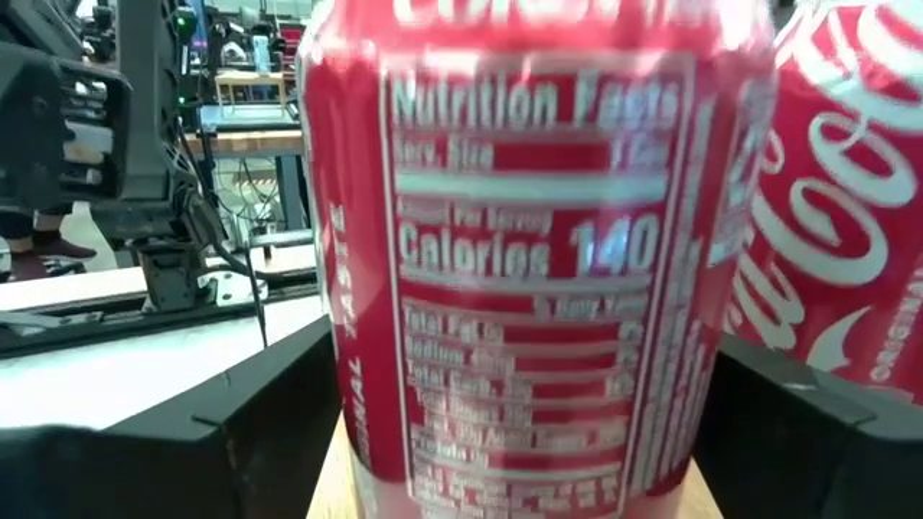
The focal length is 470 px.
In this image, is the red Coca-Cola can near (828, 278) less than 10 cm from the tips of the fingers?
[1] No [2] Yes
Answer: 2
